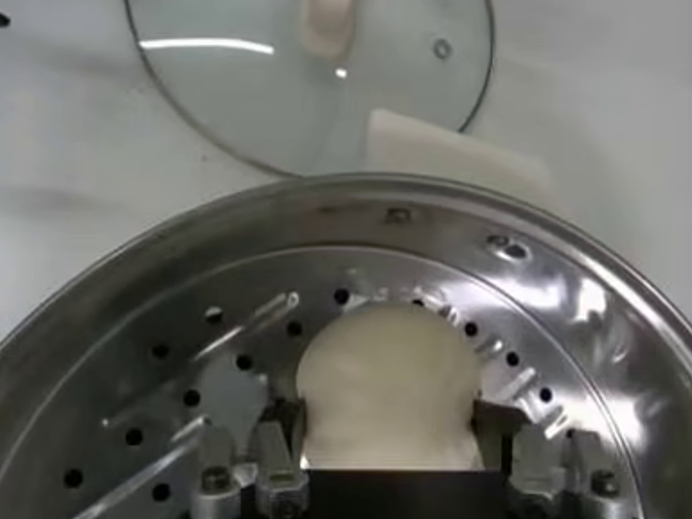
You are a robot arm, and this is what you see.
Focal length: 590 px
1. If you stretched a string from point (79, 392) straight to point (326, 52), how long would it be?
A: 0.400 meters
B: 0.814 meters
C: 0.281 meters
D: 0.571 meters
C
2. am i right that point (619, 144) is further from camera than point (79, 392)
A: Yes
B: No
A
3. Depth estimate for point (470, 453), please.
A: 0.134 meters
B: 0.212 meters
B
